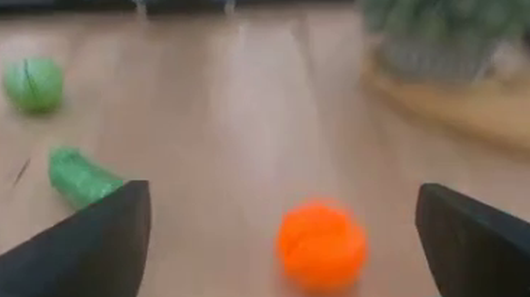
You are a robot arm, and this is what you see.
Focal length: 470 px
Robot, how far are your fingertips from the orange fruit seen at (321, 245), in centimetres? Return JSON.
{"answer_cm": 15.9}

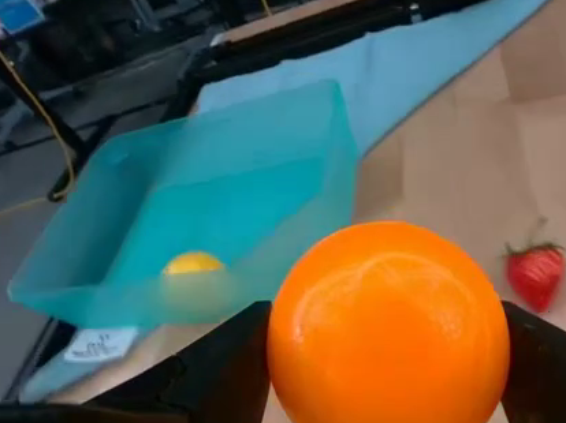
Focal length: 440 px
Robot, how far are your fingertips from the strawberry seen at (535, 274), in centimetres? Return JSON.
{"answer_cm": 15.6}

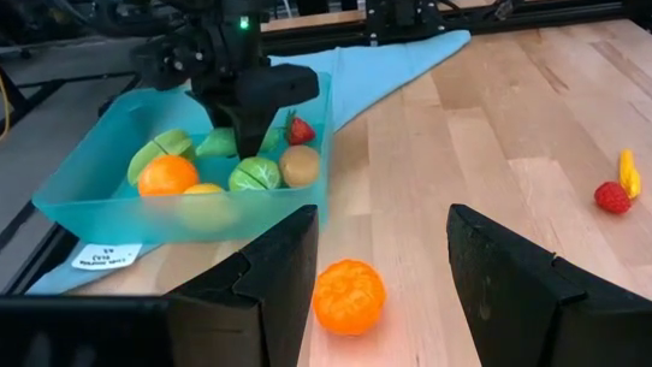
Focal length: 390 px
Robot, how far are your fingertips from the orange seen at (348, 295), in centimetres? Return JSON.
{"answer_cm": 16.4}

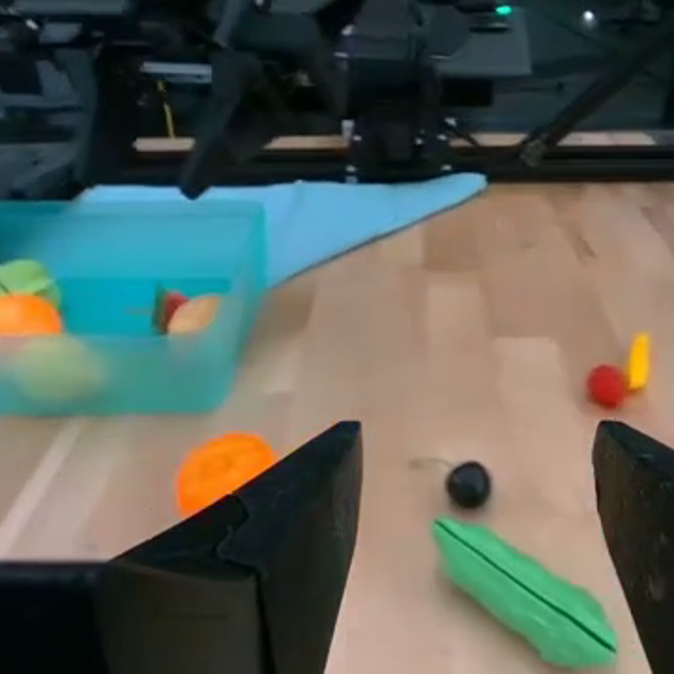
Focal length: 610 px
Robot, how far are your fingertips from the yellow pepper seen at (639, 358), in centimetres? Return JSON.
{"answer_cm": 33.1}

